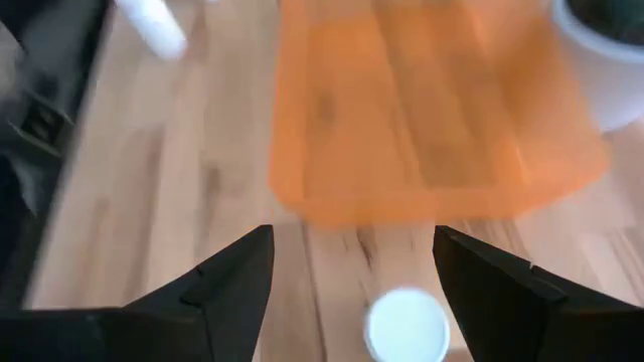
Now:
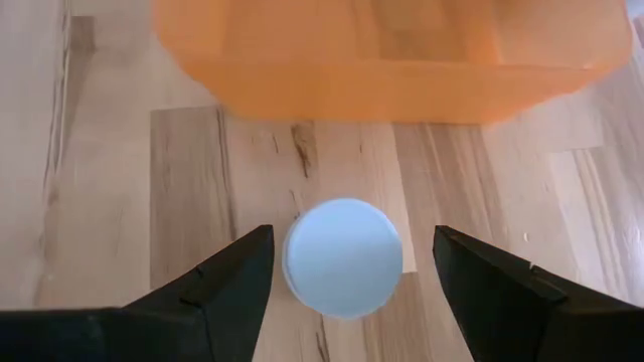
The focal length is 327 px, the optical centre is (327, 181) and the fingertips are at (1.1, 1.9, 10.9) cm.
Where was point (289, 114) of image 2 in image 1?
[354, 221]
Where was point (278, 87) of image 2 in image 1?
[346, 209]
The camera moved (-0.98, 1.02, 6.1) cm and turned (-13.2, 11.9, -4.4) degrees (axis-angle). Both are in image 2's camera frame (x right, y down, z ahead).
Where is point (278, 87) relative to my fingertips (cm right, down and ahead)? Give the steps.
Match in image 1: (346, 209)
Lens distortion: small
Corrected for the turn = (346, 209) rotated by (13.2, -11.9, 4.4) degrees = (278, 132)
Parallax in y = 132 - 87 = 45 px
Pixels from centre = 132 - 181 = -49 px
Depth = (focal length * move down - pixels from centre * move ahead) / parallax = (327 * 1.02 - (-49) * 6.1) / 45 = (333.54 - (-298.9)) / 45 = 632.44 / 45 = 14.1 cm
Right of the camera = (x - centre x) * depth / focal length = (278 - 327) * 14.1 / 327 = -2.1 cm
Down from the camera = (y - centre y) * depth / focal length = (87 - 181) * 14.1 / 327 = -4.1 cm
From the fingertips = (right, down, depth) - fingertips = (-2.1, -4.1, 14.1) - (1.1, 1.9, 10.9) = (-3.2, -6.0, 3.2) cm
Between the fingers? no
